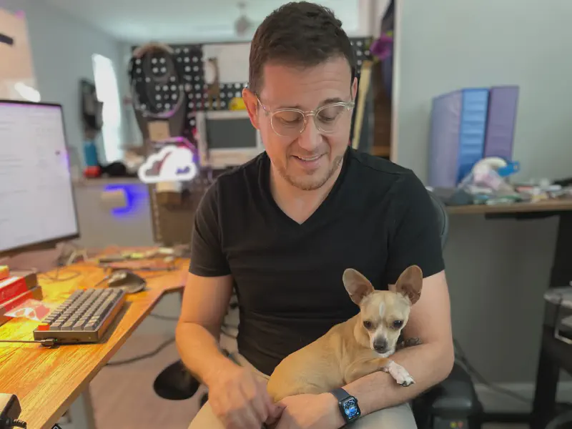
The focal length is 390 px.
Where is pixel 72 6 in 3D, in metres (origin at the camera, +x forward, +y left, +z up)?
(4.24, 2.34, 2.28)

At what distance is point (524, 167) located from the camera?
5.16 ft

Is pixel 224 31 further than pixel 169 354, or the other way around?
pixel 224 31

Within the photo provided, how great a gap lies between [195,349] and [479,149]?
1127mm

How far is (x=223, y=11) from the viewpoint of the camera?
4.73m

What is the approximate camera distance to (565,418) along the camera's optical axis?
1215 mm

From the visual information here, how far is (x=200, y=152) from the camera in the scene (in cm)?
154

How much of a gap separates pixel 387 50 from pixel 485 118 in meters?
0.44

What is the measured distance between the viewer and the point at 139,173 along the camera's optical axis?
154 cm

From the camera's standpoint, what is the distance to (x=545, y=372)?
1.37 metres

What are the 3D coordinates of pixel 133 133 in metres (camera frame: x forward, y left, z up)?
(5.98, 2.36, 1.26)

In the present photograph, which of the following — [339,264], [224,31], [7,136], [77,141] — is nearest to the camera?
[339,264]

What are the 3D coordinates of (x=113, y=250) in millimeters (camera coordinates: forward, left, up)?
(1560, 696, -146)

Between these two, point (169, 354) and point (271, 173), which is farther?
point (169, 354)

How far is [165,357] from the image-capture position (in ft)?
7.07

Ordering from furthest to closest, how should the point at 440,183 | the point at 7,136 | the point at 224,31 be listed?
1. the point at 224,31
2. the point at 440,183
3. the point at 7,136

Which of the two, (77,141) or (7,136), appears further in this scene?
(77,141)

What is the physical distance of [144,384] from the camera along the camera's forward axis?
6.42ft

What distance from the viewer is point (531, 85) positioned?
4.99ft

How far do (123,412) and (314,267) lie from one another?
4.66 ft

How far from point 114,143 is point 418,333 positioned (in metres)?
5.57

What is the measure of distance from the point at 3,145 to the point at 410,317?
1.26 metres

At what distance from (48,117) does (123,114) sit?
4.84 metres
